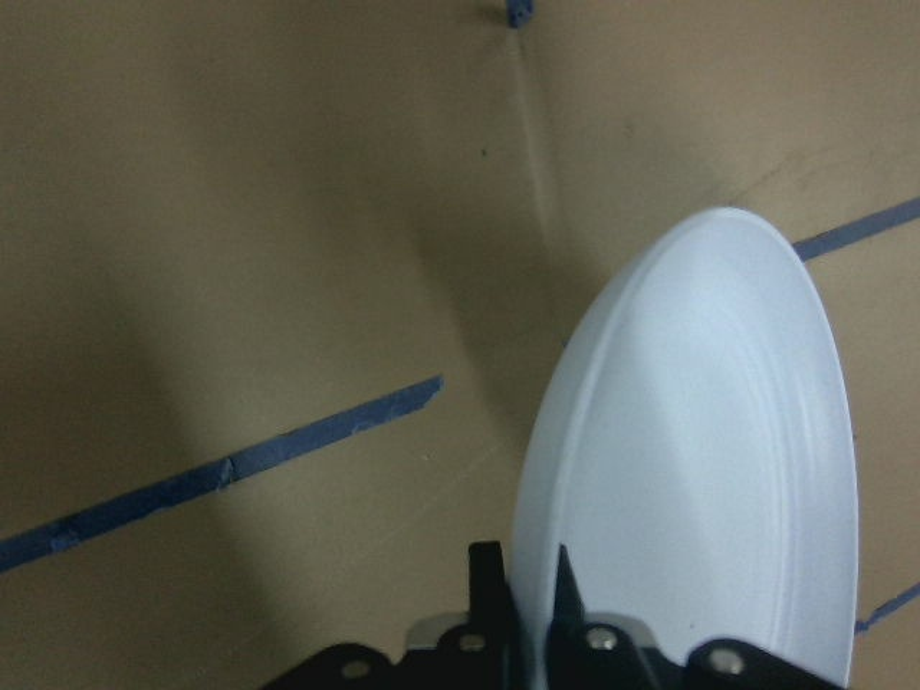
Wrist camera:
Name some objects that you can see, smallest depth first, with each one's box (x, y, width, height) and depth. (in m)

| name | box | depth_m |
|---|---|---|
| blue tape strip | [0, 377, 443, 197] | 0.210 |
| blue tape strip | [794, 197, 126, 65] | 0.305 |

